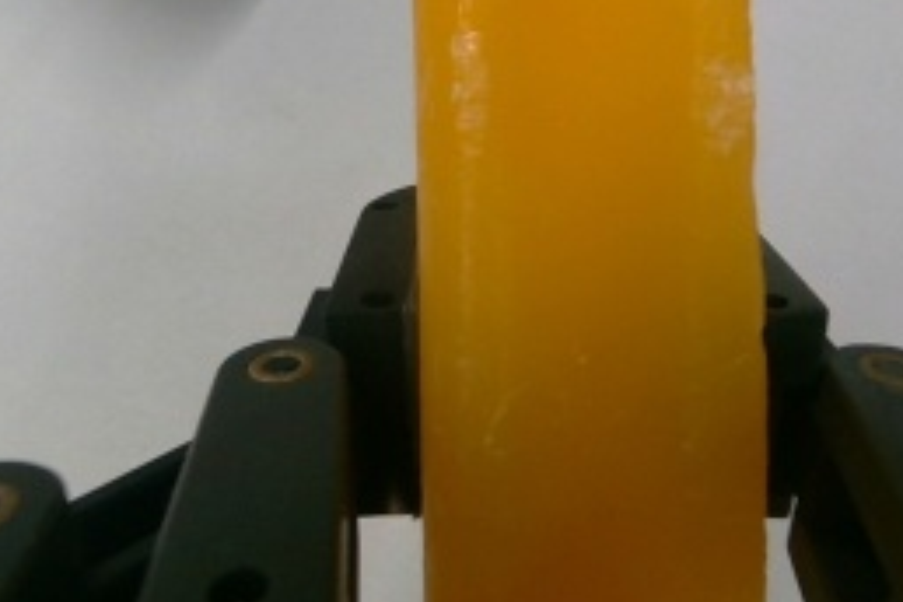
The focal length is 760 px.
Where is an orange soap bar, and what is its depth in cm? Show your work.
Location: (593, 365)
Edge pixels: (423, 271), (759, 266)
Apparent span = √((759 − 423)² + (271 − 266)²) = 336 px
Actual span ≈ 3.3 cm
Depth = focal length × actual span ÷ apparent span = 760 × 3.3 ÷ 336 = 7.5 cm
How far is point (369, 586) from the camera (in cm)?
19.2
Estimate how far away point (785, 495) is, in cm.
8.5
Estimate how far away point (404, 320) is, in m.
0.083
